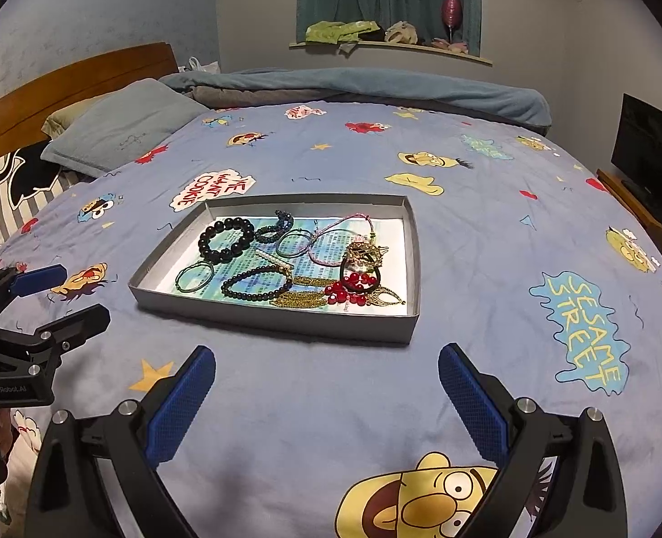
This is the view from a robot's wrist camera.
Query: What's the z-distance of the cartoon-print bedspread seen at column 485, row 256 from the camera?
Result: about 29.1 centimetres
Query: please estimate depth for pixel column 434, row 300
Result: about 24.9 centimetres
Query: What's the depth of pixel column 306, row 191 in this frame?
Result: about 42.4 centimetres
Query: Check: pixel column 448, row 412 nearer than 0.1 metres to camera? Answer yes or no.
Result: no
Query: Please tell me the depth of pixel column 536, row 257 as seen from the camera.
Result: about 28.5 centimetres
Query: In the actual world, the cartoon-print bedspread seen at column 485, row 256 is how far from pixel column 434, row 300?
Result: about 10.4 centimetres
